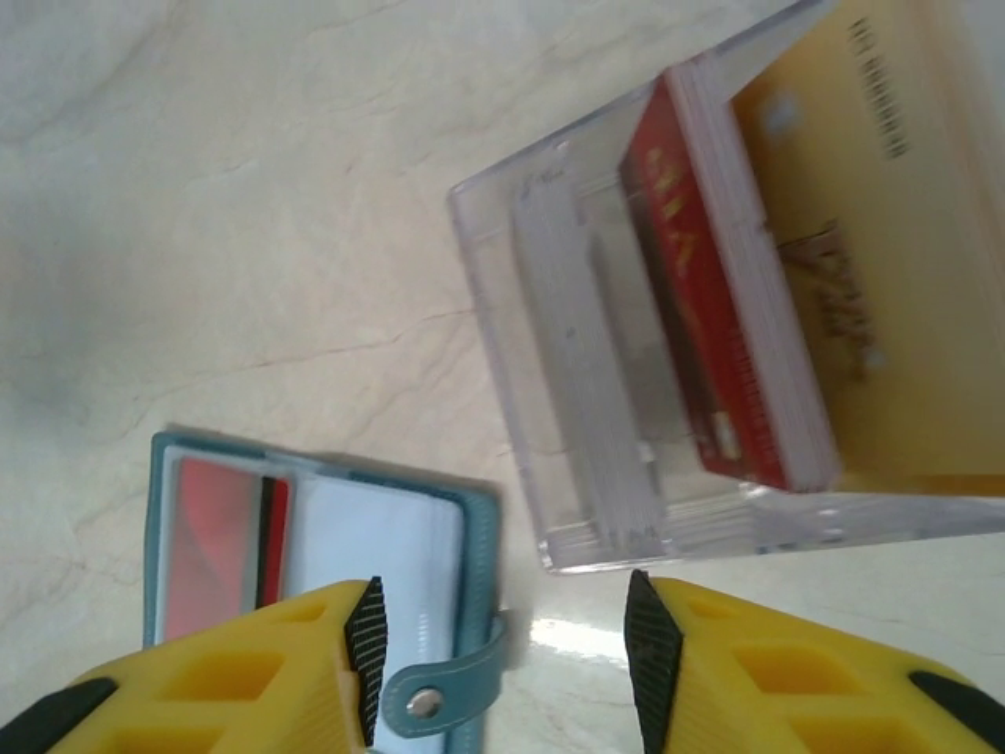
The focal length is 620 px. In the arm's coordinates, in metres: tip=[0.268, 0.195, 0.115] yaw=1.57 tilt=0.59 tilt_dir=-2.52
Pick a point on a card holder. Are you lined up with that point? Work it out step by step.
Card holder: pixel (437, 698)
Going straight down, the gripper lands at: (627, 492)
Error right in the picture: about -0.049 m
Error up in the picture: about -0.055 m
Picture right, in the arm's axes = (cos(yaw), sin(yaw)) = (cos(1.57), sin(1.57)) = (0.001, 1.000)
Picture up, in the arm's axes = (-sin(yaw), cos(yaw)) = (-1.000, 0.001)
Move = error right * picture right + error up * picture up = -0.049 * (0.001, 1.000) + (-0.055) * (-1.000, 0.001) = (0.055, -0.049) m
Target = tip + move = (0.268, 0.195) + (0.055, -0.049) = (0.323, 0.146) m
Distance to move = sqrt(0.055^2 + (-0.049)^2) = 0.074 m
Lined up (within 0.02 m)? 0.074 >= 0.02, so no
